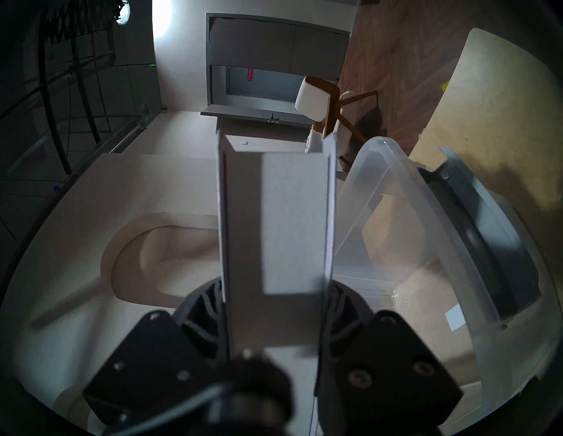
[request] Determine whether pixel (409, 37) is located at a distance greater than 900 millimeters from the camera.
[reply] Yes
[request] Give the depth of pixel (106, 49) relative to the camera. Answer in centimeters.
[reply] 318 centimeters
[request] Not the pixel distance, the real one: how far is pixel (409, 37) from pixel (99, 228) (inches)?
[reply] 118 inches
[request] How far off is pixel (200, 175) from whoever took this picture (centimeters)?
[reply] 214 centimeters
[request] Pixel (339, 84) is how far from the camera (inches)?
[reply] 124 inches
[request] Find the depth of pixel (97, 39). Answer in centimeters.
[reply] 286 centimeters
